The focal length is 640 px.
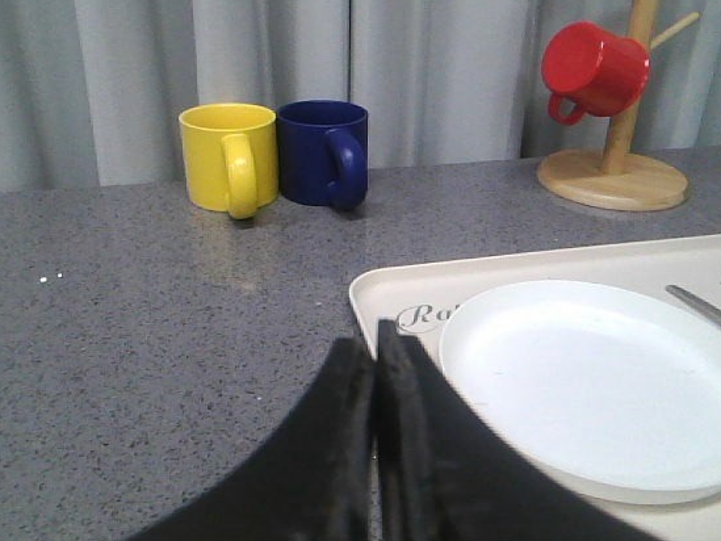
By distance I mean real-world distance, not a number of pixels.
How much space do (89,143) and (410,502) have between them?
0.662 meters

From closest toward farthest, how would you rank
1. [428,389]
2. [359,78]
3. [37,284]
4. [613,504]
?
[428,389], [613,504], [37,284], [359,78]

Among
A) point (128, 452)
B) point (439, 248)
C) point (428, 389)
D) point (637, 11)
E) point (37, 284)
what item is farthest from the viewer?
point (637, 11)

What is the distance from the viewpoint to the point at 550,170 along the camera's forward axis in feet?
2.229

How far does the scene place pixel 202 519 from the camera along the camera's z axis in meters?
0.065

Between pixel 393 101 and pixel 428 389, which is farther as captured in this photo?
pixel 393 101

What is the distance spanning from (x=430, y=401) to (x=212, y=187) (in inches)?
20.80

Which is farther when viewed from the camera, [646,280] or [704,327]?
[646,280]

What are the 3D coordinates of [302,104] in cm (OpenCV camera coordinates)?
(-5.9, -16.9, 64.9)

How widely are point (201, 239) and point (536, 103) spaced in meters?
0.412

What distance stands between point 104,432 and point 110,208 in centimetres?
31.0

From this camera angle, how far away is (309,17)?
623 millimetres

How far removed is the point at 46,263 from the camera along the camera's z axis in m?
0.519

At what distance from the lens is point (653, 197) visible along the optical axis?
618 millimetres

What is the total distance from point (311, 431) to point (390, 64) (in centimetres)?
62.5

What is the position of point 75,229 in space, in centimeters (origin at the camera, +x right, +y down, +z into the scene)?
(-24.9, -3.7, 57.0)

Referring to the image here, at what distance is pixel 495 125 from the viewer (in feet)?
2.339

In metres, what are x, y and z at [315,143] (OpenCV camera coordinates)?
(-0.041, -0.115, 0.581)

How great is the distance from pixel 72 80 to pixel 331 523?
2.188ft

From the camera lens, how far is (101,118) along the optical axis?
0.627 meters

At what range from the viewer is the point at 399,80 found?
2.234 feet

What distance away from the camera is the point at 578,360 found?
410mm

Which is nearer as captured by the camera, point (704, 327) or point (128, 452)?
point (128, 452)
